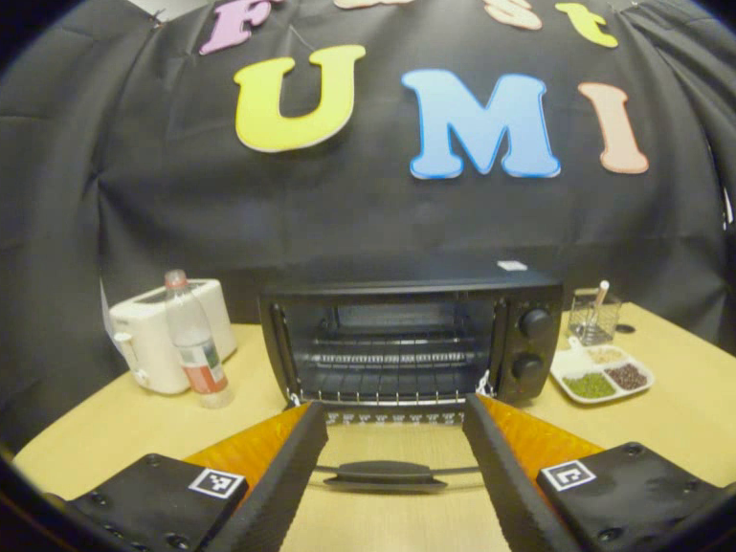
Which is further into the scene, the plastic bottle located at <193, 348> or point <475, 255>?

Point <475, 255> lies farther out.

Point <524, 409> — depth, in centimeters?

Point <524, 409> sits about 33.2 cm away.

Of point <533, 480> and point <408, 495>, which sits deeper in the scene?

Point <408, 495> is deeper.

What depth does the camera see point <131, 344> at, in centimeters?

Roughly 35.7 cm.

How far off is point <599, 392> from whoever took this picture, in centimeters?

That's 29.8 cm.

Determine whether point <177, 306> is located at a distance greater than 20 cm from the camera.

Yes.

